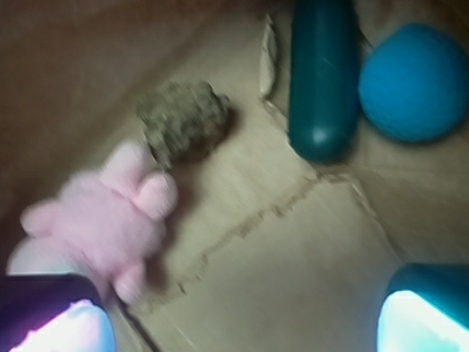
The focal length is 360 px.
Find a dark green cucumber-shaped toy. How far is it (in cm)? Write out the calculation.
Pixel: (325, 69)
Endpoints: (290, 69), (359, 72)
Apparent span = sqrt((359 - 290)^2 + (72 - 69)^2) = 69 px
True span ≈ 2.5 cm
Distance from the camera = focal length * true span / apparent span = 360 * 2.5 / 69 = 13.0 cm
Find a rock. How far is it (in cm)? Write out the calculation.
Pixel: (186, 119)
Endpoints: (144, 140), (215, 92)
Apparent span = sqrt((215 - 144)^2 + (140 - 92)^2) = 86 px
True span ≈ 3.3 cm
Distance from the camera = focal length * true span / apparent span = 360 * 3.3 / 86 = 13.8 cm
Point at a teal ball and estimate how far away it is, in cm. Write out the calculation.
Pixel: (418, 84)
Endpoints: (373, 123), (462, 49)
Apparent span = sqrt((462 - 373)^2 + (123 - 49)^2) = 116 px
True span ≈ 3.8 cm
Distance from the camera = focal length * true span / apparent span = 360 * 3.8 / 116 = 11.8 cm
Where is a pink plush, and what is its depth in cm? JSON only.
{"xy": [108, 216], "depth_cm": 13.4}
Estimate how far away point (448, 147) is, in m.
0.144
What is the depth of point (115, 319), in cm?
15.6
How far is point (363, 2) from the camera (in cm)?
14.3
